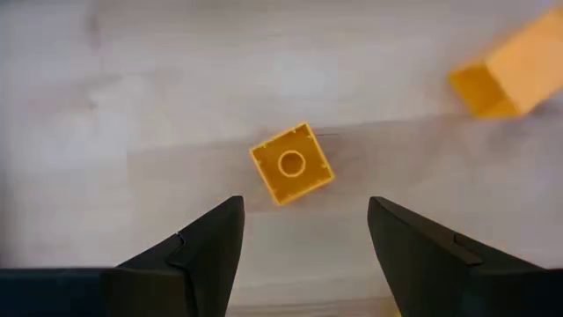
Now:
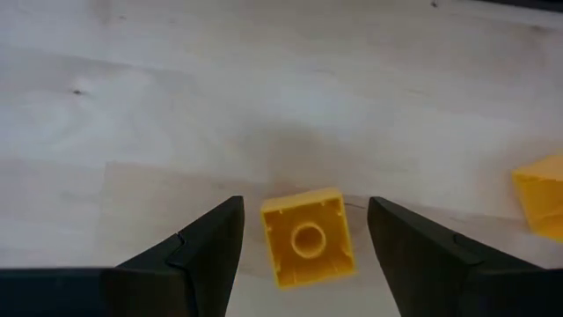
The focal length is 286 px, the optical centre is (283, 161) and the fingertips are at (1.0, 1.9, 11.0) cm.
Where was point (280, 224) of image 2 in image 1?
[266, 156]
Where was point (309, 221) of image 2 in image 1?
[288, 148]
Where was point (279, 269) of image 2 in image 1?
[275, 191]
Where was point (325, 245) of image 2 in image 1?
[305, 163]
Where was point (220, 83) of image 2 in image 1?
[197, 67]
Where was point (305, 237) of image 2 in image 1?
[289, 161]
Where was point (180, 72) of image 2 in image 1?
[165, 68]
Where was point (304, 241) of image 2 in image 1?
[289, 165]
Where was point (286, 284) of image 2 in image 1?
[283, 200]
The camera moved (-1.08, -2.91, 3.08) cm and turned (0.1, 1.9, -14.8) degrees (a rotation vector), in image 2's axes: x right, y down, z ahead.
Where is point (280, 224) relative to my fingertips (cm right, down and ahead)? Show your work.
Same point in image 1: (266, 156)
Lens distortion: small
Corrected for the turn = (266, 156) rotated by (-0.1, -1.9, 14.8) degrees = (258, 151)
Shift in y = 151 − 224 = -73 px
Pixels from centre = 151 − 161 = -10 px
Depth = (focal length × move down − pixels from centre × move ahead) ÷ shift = (286 × (-2.91) − (-10) × 3.08) ÷ (-73) = (-832.26 − (-30.8)) ÷ (-73) = -801.46 ÷ (-73) = 11.0 cm
Right of the camera = (x − centre x) × depth ÷ focal length = (280 − 283) × 11.0 ÷ 286 = -0.1 cm
Down from the camera = (y − centre y) × depth ÷ focal length = (224 − 161) × 11.0 ÷ 286 = 2.4 cm
From the fingertips = (right, down, depth) − fingertips = (-0.1, 2.4, 11.0) − (1.0, 1.9, 11.0) = (-1.1, 0.5, 0.0) cm
Between the fingers? yes
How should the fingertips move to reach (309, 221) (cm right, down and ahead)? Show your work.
Same point in image 1: (288, 148)
Lens distortion: small
Corrected for the turn = (288, 148) rotated by (-0.1, -1.9, 14.8) degrees = (282, 149)
Shift in y = 149 − 221 = -72 px
Pixels from centre = 149 − 161 = -12 px
Depth = (focal length × move down − pixels from centre × move ahead) ÷ shift = (286 × (-2.91) − (-12) × 3.08) ÷ (-72) = (-832.26 − (-36.96)) ÷ (-72) = -795.3 ÷ (-72) = 11.0 cm
Right of the camera = (x − centre x) × depth ÷ focal length = (309 − 283) × 11.0 ÷ 286 = 1.0 cm
Down from the camera = (y − centre y) × depth ÷ focal length = (221 − 161) × 11.0 ÷ 286 = 2.3 cm
From the fingertips = (right, down, depth) − fingertips = (1.0, 2.3, 11.0) − (1.0, 1.9, 11.0) = (0.0, 0.4, 0.0) cm
Between the fingers? yes
